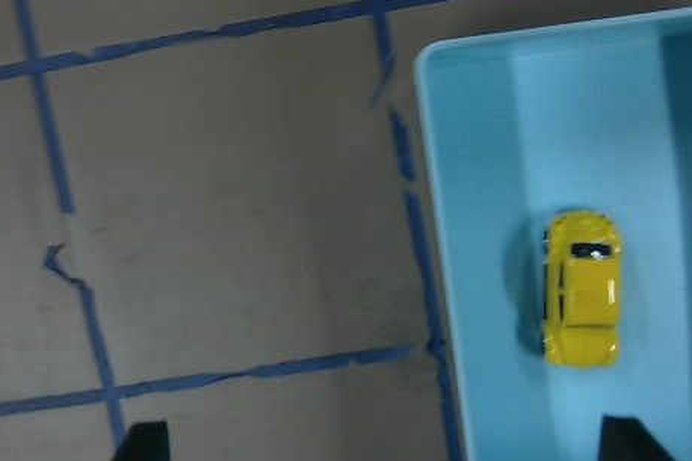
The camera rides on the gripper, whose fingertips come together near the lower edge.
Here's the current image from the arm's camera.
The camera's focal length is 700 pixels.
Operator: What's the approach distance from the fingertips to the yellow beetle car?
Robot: 283 mm
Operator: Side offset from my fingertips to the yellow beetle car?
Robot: right 150 mm
